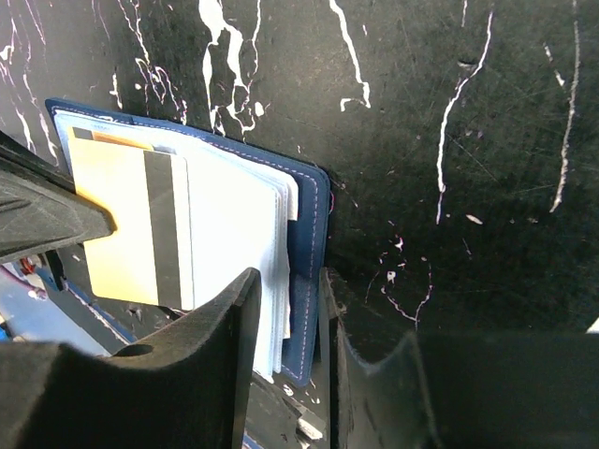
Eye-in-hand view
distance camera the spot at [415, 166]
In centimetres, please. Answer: 11.4 cm
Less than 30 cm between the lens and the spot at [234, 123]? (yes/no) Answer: yes
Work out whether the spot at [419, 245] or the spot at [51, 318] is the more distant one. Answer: the spot at [51, 318]
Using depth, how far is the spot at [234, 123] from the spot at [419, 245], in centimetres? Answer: 8.1 cm
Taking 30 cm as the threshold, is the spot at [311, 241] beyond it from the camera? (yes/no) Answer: no
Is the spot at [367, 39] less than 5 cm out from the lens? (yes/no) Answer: no
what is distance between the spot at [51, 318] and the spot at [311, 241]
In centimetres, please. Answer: 45.8 cm
